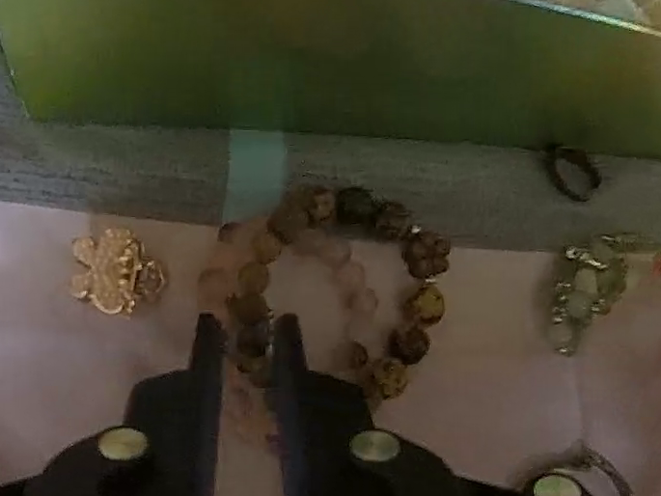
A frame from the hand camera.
To bring the green box located at column 117, row 36 over to the gold charm, does the robot need to move it down or up in the image?

down

In this gripper camera view, is the gold charm narrow enough to fit between fingers that open to 3.5 cm?

yes

